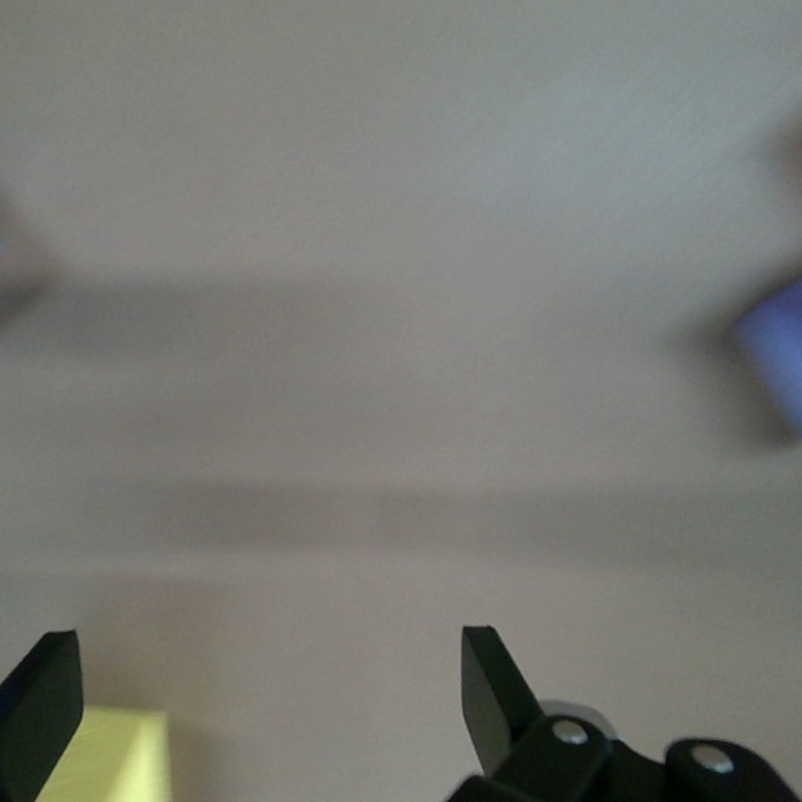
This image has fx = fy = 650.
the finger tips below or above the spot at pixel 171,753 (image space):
Above.
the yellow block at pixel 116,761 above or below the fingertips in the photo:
Below.
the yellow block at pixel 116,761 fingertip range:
0.165 metres.
